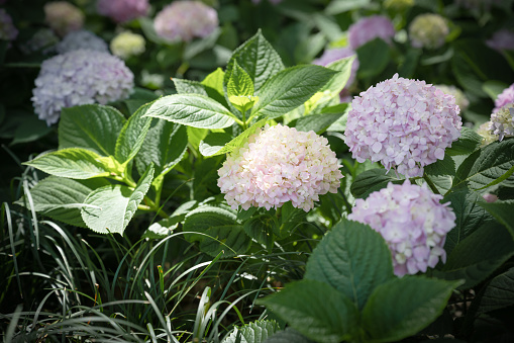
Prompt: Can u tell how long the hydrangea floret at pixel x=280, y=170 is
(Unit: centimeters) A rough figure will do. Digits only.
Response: 15

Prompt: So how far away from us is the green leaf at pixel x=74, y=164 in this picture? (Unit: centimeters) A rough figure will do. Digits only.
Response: 90

